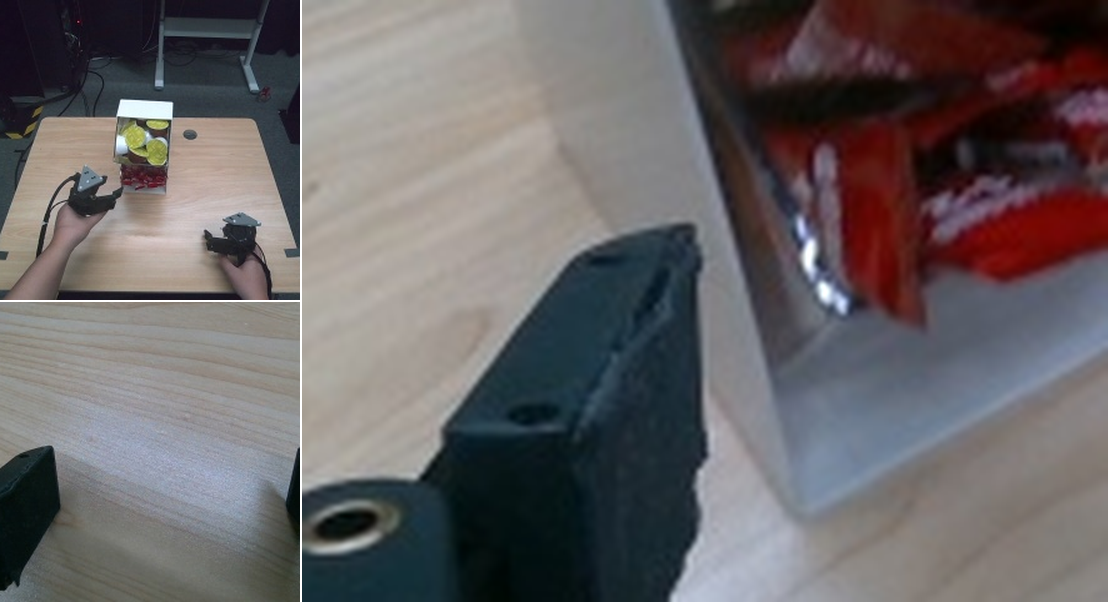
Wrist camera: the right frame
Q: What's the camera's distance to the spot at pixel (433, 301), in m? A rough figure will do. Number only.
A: 0.27
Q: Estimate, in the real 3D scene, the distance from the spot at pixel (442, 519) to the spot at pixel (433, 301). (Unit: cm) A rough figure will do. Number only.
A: 20
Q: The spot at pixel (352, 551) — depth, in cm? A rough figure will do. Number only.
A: 7
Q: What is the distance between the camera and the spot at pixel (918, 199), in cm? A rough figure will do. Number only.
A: 16
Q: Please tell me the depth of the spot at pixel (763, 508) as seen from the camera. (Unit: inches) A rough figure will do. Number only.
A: 9
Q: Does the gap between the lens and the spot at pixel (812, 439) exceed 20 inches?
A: nope
